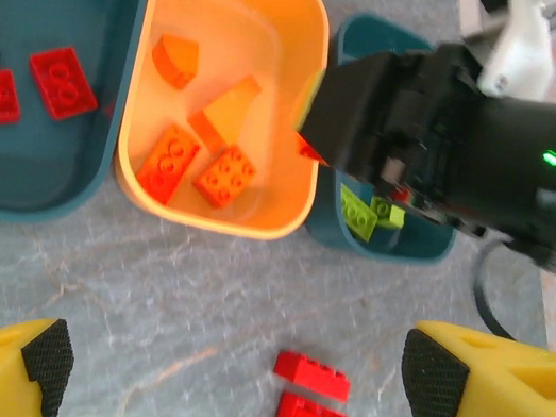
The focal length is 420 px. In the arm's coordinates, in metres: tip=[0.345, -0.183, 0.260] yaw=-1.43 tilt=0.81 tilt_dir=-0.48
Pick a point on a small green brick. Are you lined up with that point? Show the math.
Small green brick: pixel (391, 216)
Going straight down, the gripper lands at: (64, 288)
Error right in the picture: about 0.308 m
Error up in the picture: about 0.061 m
Picture right, in the arm's axes = (cos(yaw), sin(yaw)) = (cos(-1.43), sin(-1.43)) = (0.140, -0.990)
Picture up, in the arm's axes = (-sin(yaw), cos(yaw)) = (0.990, 0.140)
Move = error right * picture right + error up * picture up = 0.308 * (0.140, -0.990) + 0.061 * (0.990, 0.140) = (0.104, -0.296) m
Target = tip + move = (0.345, -0.183) + (0.104, -0.296) = (0.449, -0.479) m
Length of the move = sqrt(0.104^2 + (-0.296)^2) = 0.314 m
Lined up (within 0.02 m)? 0.314 >= 0.02, so no
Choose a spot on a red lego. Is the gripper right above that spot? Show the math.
Red lego: pixel (59, 74)
Going straight down, the gripper lands at: (64, 288)
Error right in the picture: about -0.016 m
Error up in the picture: about 0.155 m
Picture right, in the arm's axes = (cos(yaw), sin(yaw)) = (cos(-1.43), sin(-1.43)) = (0.140, -0.990)
Picture up, in the arm's axes = (-sin(yaw), cos(yaw)) = (0.990, 0.140)
Move = error right * picture right + error up * picture up = -0.016 * (0.140, -0.990) + 0.155 * (0.990, 0.140) = (0.151, 0.038) m
Target = tip + move = (0.345, -0.183) + (0.151, 0.038) = (0.496, -0.145) m
Length of the move = sqrt(0.151^2 + 0.038^2) = 0.156 m
Lined up (within 0.02 m)? 0.156 >= 0.02, so no
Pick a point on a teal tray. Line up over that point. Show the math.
Teal tray: pixel (422, 242)
Going straight down, the gripper lands at: (64, 288)
Error right in the picture: about 0.346 m
Error up in the picture: about 0.036 m
Picture right, in the arm's axes = (cos(yaw), sin(yaw)) = (cos(-1.43), sin(-1.43)) = (0.140, -0.990)
Picture up, in the arm's axes = (-sin(yaw), cos(yaw)) = (0.990, 0.140)
Move = error right * picture right + error up * picture up = 0.346 * (0.140, -0.990) + 0.036 * (0.990, 0.140) = (0.084, -0.337) m
Target = tip + move = (0.345, -0.183) + (0.084, -0.337) = (0.429, -0.520) m
Length of the move = sqrt(0.084^2 + (-0.337)^2) = 0.347 m
Lined up to begin with (within 0.02 m)? 0.347 >= 0.02, so no
